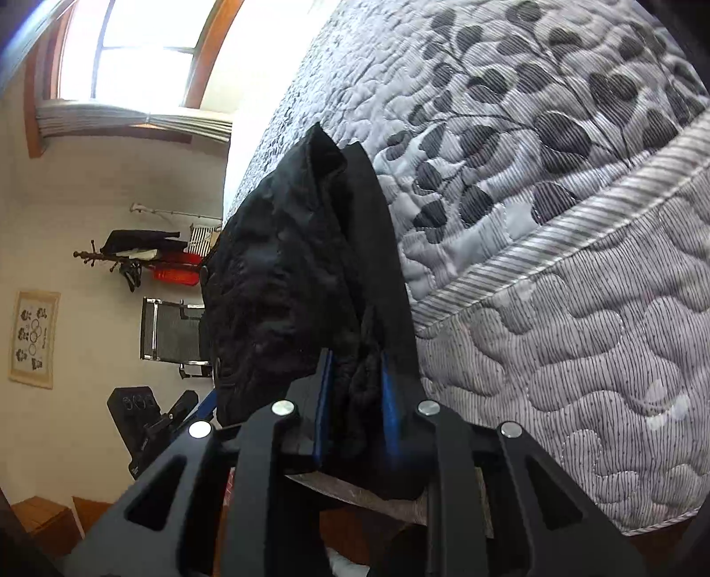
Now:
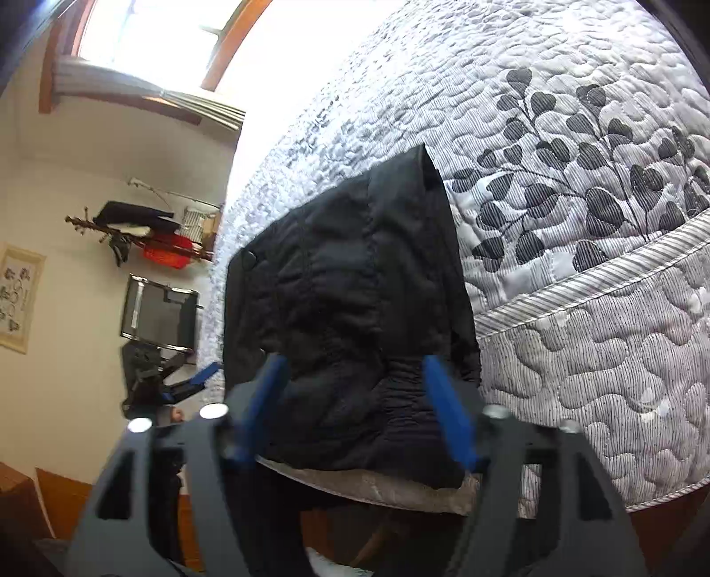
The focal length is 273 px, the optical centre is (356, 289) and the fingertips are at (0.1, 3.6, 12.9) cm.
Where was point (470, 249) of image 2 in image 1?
[410, 221]
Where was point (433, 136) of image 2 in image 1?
[367, 108]
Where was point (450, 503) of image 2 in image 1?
[417, 514]
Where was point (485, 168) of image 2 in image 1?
[416, 126]
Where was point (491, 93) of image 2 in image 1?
[417, 46]
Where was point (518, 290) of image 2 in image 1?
[468, 260]
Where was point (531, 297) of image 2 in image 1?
[484, 266]
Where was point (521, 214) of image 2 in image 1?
[458, 167]
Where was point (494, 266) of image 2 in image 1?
[437, 236]
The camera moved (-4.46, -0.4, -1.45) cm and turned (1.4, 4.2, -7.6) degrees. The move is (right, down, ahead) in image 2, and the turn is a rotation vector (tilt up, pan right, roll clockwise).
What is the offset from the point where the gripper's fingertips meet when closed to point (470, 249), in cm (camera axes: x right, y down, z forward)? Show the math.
In image 1: (410, 221)
Lens distortion: too large to triangulate
Depth by eye ~ 14.3 cm
Right of the camera ~ 6.4 cm
Down from the camera ~ -2.3 cm
Offset = (right, down, depth) - fingertips = (6.4, -2.3, 14.3) - (0.1, 3.6, 12.9) = (6.3, -5.9, 1.4) cm
Would the fingertips close on that exact spot? no
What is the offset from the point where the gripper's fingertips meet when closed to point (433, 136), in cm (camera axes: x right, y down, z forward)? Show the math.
In image 1: (367, 108)
Lens distortion: too large to triangulate
Depth by eye ~ 17.0 cm
Right of the camera ~ 5.7 cm
Down from the camera ~ -11.2 cm
Offset = (right, down, depth) - fingertips = (5.7, -11.2, 17.0) - (0.1, 3.6, 12.9) = (5.6, -14.8, 4.1) cm
Would the fingertips close on that exact spot? no
